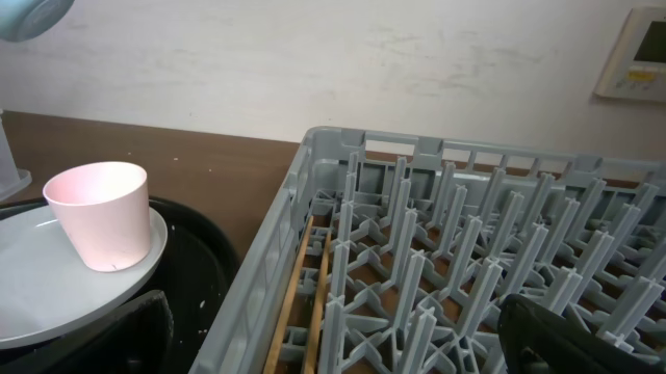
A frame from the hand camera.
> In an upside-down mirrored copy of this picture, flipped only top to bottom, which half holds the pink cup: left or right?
left
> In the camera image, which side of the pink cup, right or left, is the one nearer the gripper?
right
